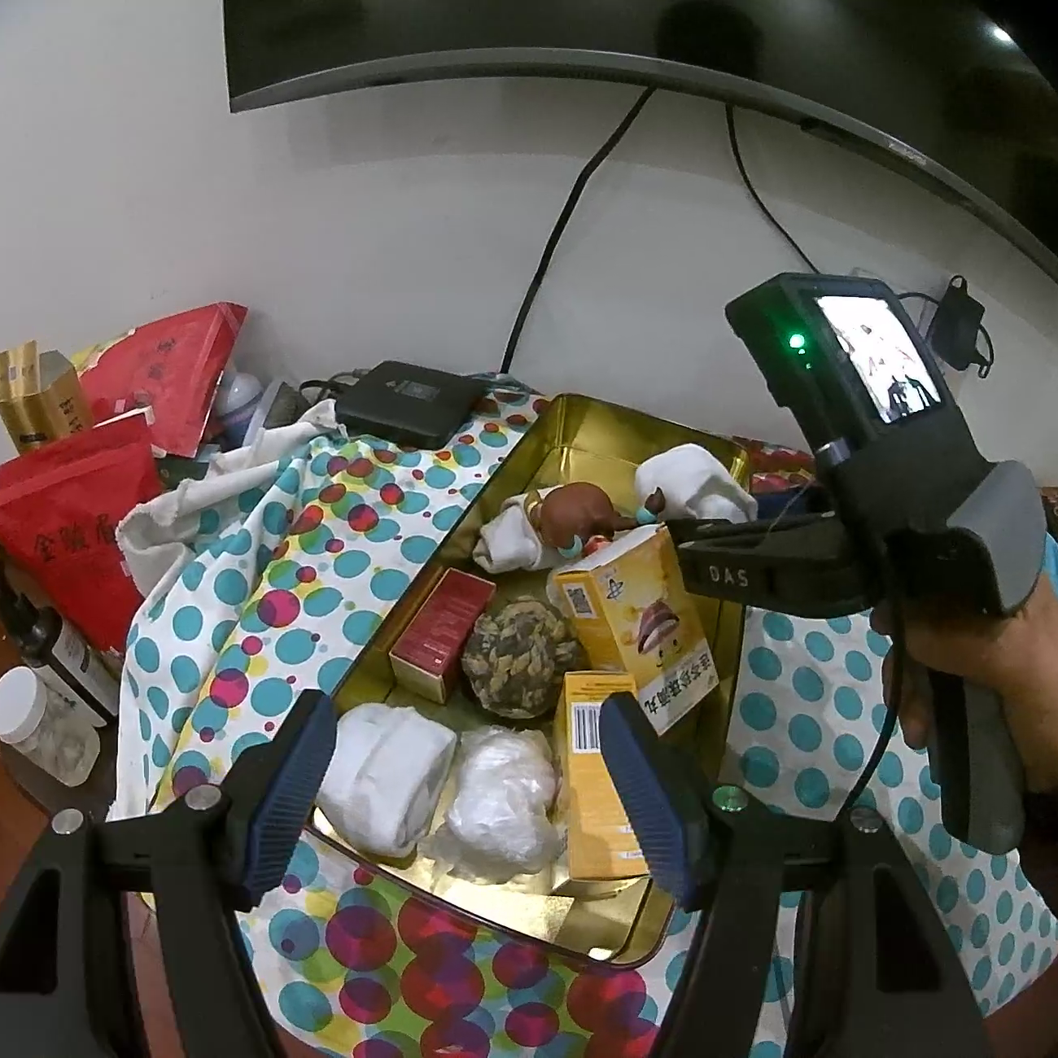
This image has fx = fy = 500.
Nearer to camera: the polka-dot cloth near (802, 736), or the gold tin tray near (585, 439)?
the polka-dot cloth
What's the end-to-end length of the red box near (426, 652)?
6.6 centimetres
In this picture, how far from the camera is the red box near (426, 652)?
22.6 centimetres
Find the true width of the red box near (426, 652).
2.8 centimetres
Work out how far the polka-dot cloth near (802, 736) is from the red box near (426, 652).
21.3 centimetres
